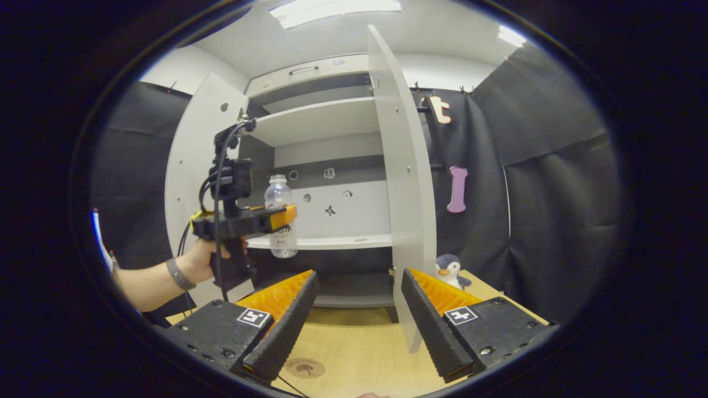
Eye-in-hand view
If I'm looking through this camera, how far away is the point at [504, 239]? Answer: 82.8 cm
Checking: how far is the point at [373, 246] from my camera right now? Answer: 41.7 cm
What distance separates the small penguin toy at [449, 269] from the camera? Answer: 46.9 cm
